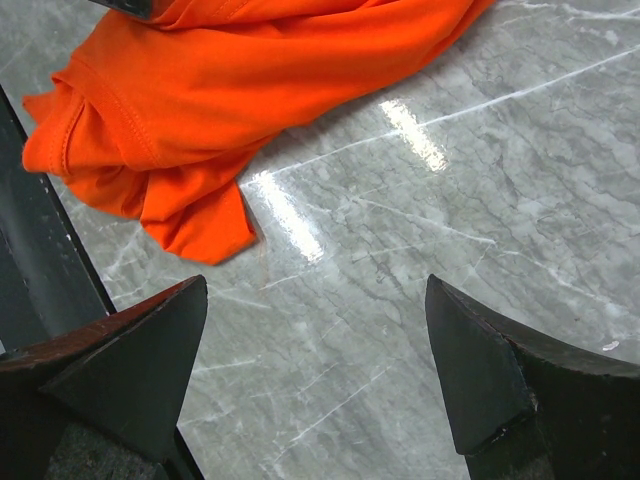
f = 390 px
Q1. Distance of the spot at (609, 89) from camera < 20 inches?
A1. Yes

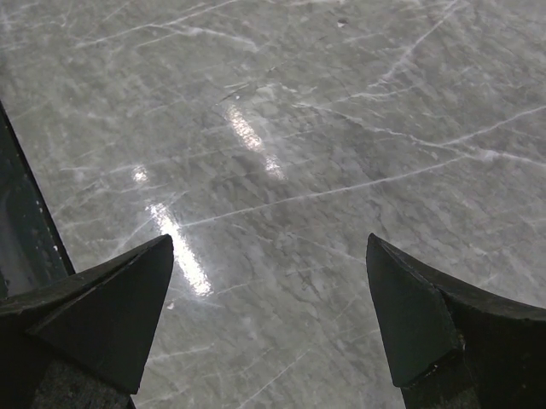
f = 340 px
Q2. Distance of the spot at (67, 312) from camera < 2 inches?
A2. No

